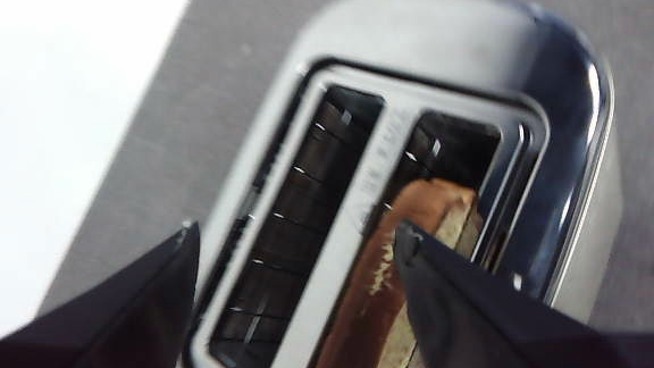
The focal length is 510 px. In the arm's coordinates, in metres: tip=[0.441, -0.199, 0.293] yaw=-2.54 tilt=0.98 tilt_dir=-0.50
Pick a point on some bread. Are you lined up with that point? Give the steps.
Bread: at (383, 315)
Going straight down, the gripper lands at: (386, 287)
Error right in the image ≈ -0.003 m
Error up in the image ≈ -0.008 m
Image right, in the arm's axes = (cos(yaw), sin(yaw)) = (cos(-2.54), sin(-2.54)) = (-0.824, -0.566)
Image up, in the arm's axes = (-sin(yaw), cos(yaw)) = (0.566, -0.824)
Move = error right × image right + error up × image up = -0.003 × (-0.824, -0.566) + (-0.008) × (0.566, -0.824) = (-0.002, 0.008) m
New position = tip + move = (0.441, -0.199) + (-0.002, 0.008) = (0.439, -0.191) m
Distance to move = √((-0.002)² + 0.008²) = 0.008 m
Lined up (within 0.02 m)? 0.008 < 0.02, so yes
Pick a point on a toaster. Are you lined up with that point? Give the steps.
Toaster: at (562, 101)
Going straight down, the gripper lands at: (386, 287)
Error right in the image ≈ 0.055 m
Error up in the image ≈ 0.071 m
Image right, in the arm's axes = (cos(yaw), sin(yaw)) = (cos(-2.54), sin(-2.54)) = (-0.824, -0.566)
Image up, in the arm's axes = (-sin(yaw), cos(yaw)) = (0.566, -0.824)
Move = error right × image right + error up × image up = 0.055 × (-0.824, -0.566) + 0.071 × (0.566, -0.824) = (-0.005, -0.090) m
New position = tip + move = (0.441, -0.199) + (-0.005, -0.090) = (0.436, -0.289) m
Distance to move = √((-0.005)² + (-0.090)²) = 0.090 m
Lined up (within 0.02 m)? 0.090 ≥ 0.02, so no
